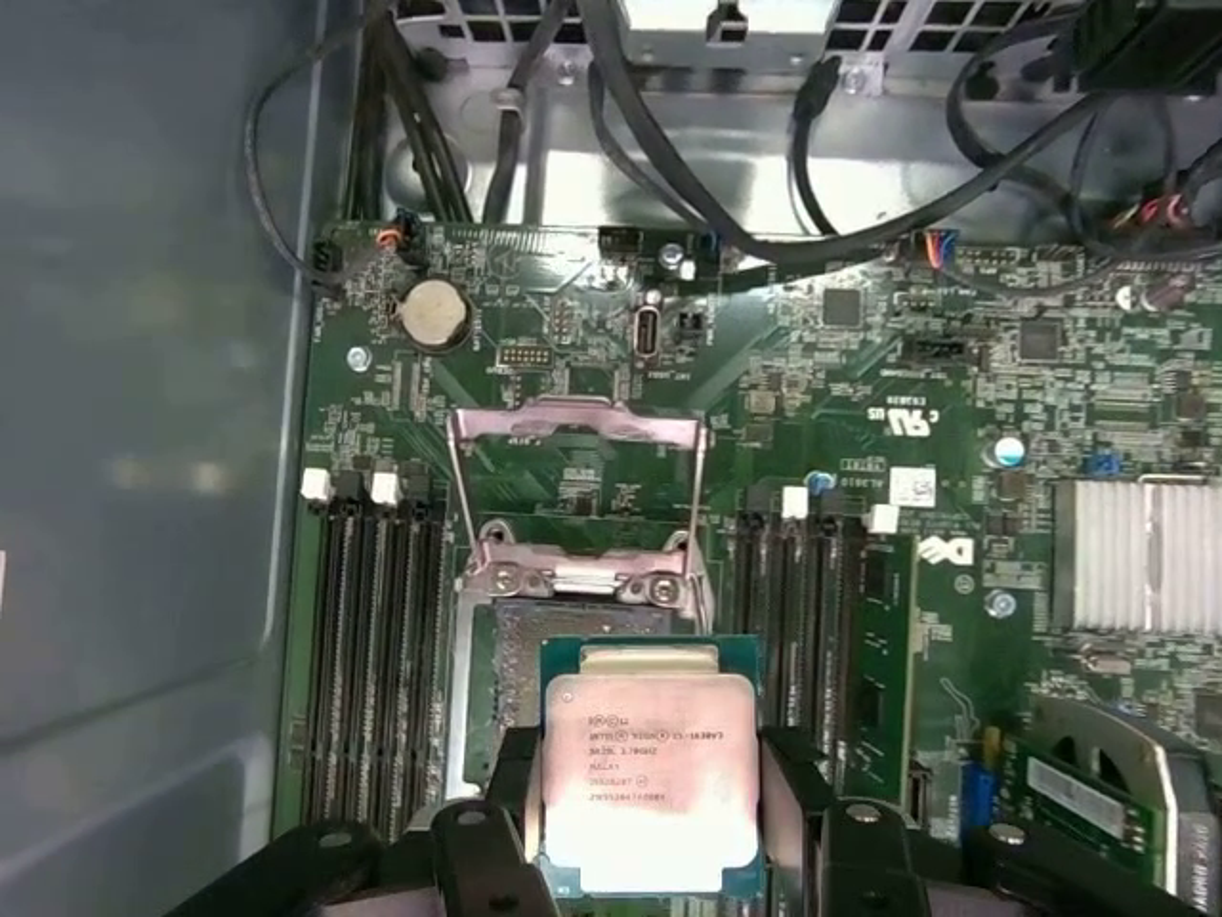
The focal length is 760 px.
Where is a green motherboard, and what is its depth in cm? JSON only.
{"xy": [875, 390], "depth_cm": 22.5}
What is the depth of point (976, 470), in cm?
22.2
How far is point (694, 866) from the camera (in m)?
0.151
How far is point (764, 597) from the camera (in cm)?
22.1
